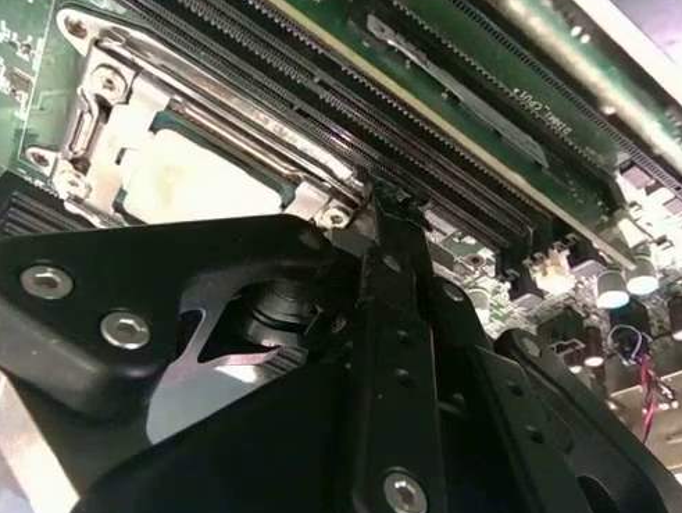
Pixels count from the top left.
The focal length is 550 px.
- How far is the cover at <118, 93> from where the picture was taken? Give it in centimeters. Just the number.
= 13.9
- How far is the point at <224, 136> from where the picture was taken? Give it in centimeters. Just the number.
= 14.6
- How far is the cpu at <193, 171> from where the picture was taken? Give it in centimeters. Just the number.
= 15.3
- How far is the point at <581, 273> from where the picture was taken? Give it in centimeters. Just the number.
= 14.0
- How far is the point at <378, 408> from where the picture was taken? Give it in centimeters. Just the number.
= 7.3
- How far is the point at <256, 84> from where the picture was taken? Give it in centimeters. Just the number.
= 13.4
